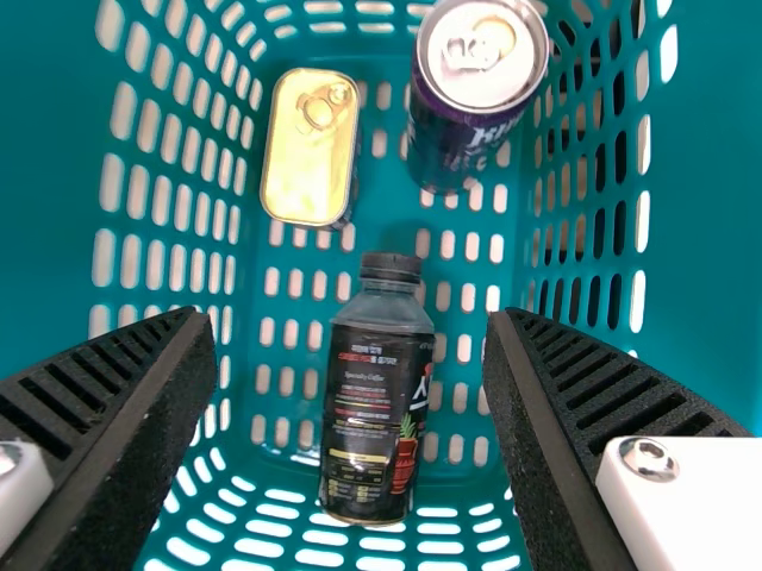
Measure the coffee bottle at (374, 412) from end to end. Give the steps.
True size ≈ 16.2 cm
Edges: (365, 525), (389, 252)
Size in pixels = √((389 − 365)² + (525 − 252)²) = 274 px
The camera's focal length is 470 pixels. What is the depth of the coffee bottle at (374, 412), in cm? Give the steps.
Depth = focal length × true size ÷ size in pixels = 470 × 16.2 ÷ 274 = 27.8 cm
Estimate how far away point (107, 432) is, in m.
0.075
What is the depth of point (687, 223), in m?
0.167
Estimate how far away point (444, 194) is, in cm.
33.4
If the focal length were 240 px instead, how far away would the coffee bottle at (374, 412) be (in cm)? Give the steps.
Depth = focal length × true size ÷ size in pixels = 240 × 16.2 ÷ 274 = 14.2 cm
